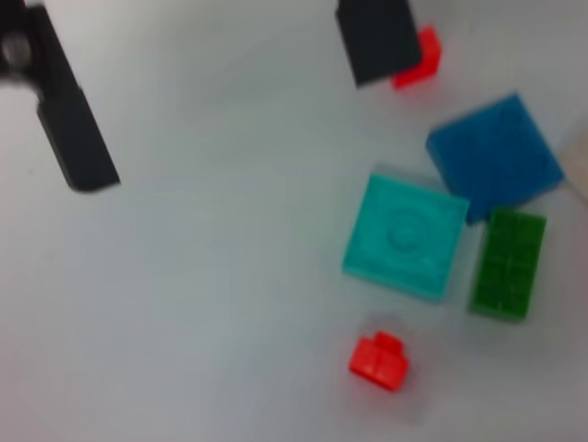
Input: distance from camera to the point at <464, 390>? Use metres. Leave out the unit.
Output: 0.209
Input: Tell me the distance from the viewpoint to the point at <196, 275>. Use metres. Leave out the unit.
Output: 0.225
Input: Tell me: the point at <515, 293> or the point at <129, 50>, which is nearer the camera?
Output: point at <515, 293>
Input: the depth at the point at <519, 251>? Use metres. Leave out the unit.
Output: 0.209
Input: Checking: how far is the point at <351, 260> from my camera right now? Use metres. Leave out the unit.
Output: 0.212
